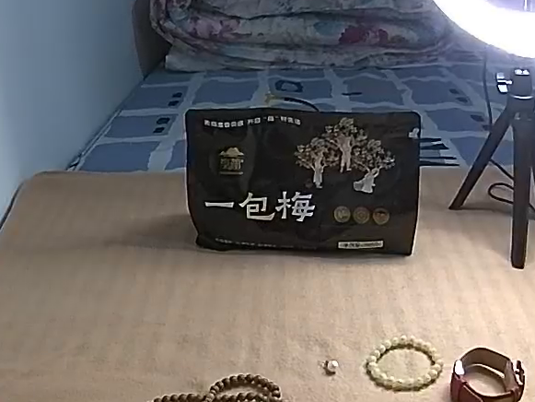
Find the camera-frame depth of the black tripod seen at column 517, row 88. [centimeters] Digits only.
53.3
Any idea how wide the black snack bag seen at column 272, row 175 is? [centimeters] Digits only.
14.1
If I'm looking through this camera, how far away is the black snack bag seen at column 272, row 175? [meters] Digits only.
0.573
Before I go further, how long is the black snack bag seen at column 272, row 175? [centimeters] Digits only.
23.6
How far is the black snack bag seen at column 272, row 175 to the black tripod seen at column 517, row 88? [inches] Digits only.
10.9
